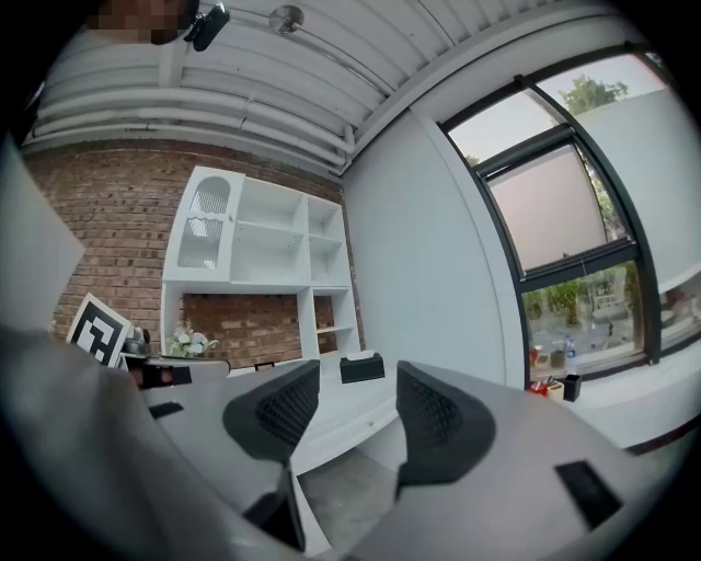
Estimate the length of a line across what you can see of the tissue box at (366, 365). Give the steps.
Actual span ~ 20.0 cm
Opposite edges: (339, 369), (383, 363)
Span in the image = sqrt((383 - 339)**2 + (369 - 363)**2) = 44 px
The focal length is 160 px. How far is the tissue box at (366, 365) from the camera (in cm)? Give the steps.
Depth = focal length * actual span / span in the image = 160 * 20.0 / 44 = 72.7 cm
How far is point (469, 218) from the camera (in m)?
0.794
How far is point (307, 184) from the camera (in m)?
1.482
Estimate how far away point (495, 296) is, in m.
0.679
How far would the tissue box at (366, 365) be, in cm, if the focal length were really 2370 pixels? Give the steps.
Depth = focal length * actual span / span in the image = 2370 * 20.0 / 44 = 1077.3 cm
